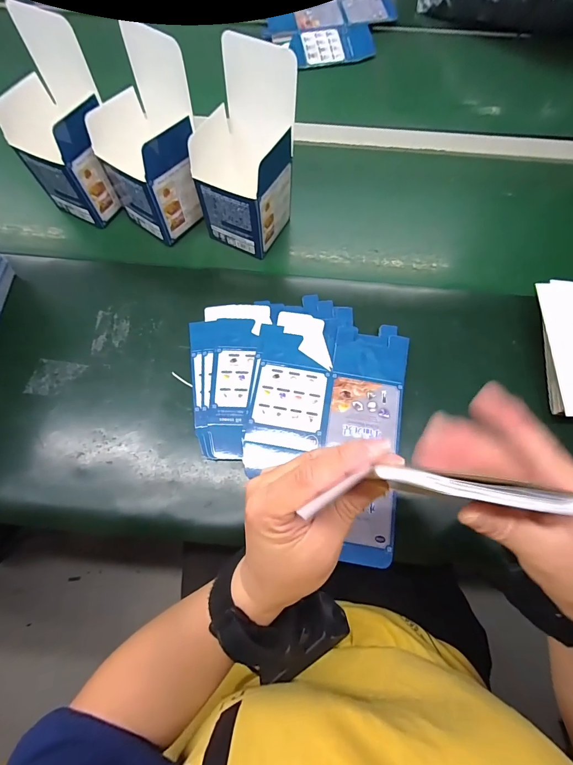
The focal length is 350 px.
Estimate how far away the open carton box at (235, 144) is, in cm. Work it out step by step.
Endpoints: (247, 35), (235, 249)
Actual size ≈ 23.9 cm
Apparent size = √((247 − 235)² + (249 − 35)²) = 214 px
Distance from the camera = focal length × actual size / apparent size = 350 × 23.9 / 214 = 39.1 cm
